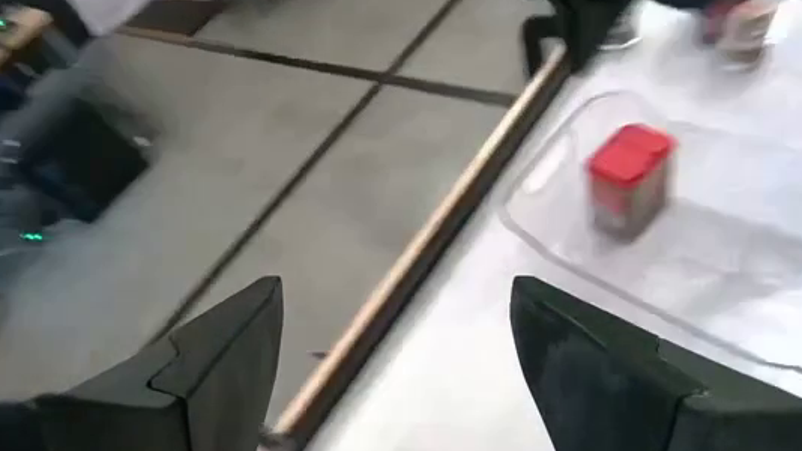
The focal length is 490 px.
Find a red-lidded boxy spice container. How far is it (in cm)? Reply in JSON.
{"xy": [630, 166], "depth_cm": 40.2}
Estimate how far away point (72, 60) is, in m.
2.694
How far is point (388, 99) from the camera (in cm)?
229.3
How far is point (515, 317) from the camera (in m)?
0.104
